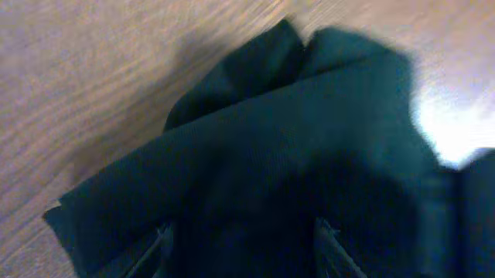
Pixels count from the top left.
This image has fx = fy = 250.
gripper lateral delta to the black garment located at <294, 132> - right: 0.9 in
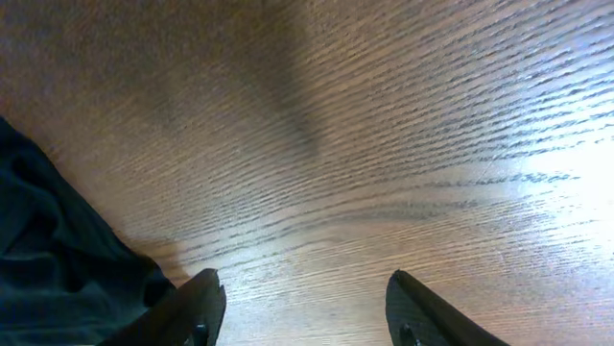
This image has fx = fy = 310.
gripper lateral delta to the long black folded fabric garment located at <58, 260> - left: 5.8 in
